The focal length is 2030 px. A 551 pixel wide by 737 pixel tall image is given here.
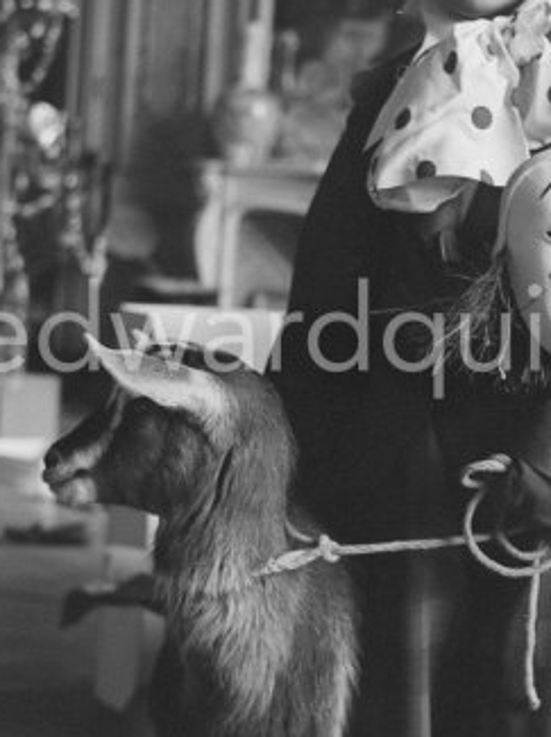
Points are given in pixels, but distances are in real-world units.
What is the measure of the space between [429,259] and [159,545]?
437mm

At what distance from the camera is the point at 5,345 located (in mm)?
8624

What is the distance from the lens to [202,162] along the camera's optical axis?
9542 mm

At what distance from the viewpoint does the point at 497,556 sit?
7.22 ft

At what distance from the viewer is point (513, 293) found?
6.82 ft

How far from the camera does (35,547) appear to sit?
20.8 feet

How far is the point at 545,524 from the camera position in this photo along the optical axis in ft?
6.84

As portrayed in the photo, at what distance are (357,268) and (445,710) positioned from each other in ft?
1.70

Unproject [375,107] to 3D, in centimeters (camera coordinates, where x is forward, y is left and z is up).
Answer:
(237, -12, 30)

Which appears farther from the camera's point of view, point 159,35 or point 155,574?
point 159,35

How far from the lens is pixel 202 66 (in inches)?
383

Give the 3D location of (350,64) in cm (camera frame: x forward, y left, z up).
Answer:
(990, -36, 148)

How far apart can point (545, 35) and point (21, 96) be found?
6.27m

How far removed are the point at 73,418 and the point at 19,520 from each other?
2.55 metres

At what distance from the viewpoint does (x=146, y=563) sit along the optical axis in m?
5.33

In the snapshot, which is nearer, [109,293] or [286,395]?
[286,395]

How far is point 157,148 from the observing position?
32.3 feet

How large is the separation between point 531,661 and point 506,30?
0.68 m

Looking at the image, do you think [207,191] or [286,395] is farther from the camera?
[207,191]

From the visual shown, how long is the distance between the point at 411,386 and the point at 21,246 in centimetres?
664

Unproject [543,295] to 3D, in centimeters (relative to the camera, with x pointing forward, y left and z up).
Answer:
(203, -27, 7)
